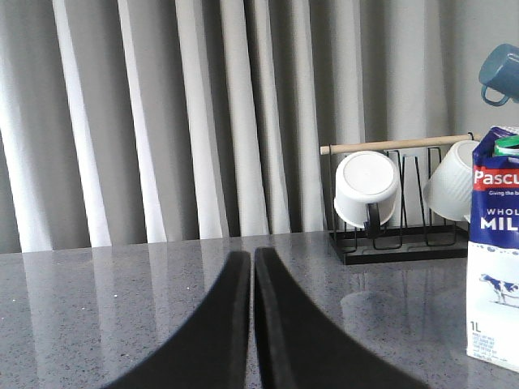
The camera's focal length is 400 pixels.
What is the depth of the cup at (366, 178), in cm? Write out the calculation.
Real span ≈ 11.7 cm
Edge pixels: (358, 227), (372, 151)
Apparent span = √((372 - 358)² + (227 - 151)²) = 77 px
Depth = focal length × real span / apparent span = 400 × 11.7 / 77 = 60.8 cm
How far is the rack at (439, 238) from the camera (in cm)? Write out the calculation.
Real span ≈ 18.5 cm
Edge pixels: (400, 141), (410, 259)
Apparent span = √((410 - 400)² + (259 - 141)²) = 118 px
Depth = focal length × real span / apparent span = 400 × 18.5 / 118 = 62.7 cm
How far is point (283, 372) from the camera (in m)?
0.06
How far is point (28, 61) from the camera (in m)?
0.78
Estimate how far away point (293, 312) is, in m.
0.08
